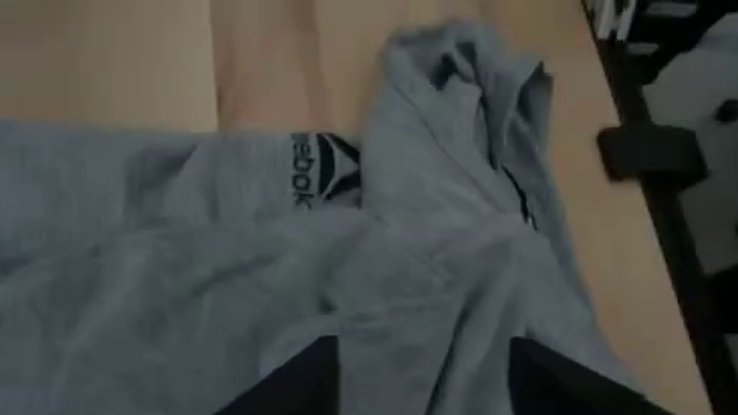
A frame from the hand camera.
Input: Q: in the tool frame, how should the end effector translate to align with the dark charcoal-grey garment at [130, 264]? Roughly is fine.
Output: Aligning the claw with the dark charcoal-grey garment in the gripper frame takes 9 centimeters left and 0 centimeters up.
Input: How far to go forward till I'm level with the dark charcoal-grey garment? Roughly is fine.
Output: Looking down the gripper's axis, the fingertips are behind the dark charcoal-grey garment by 5 centimeters.
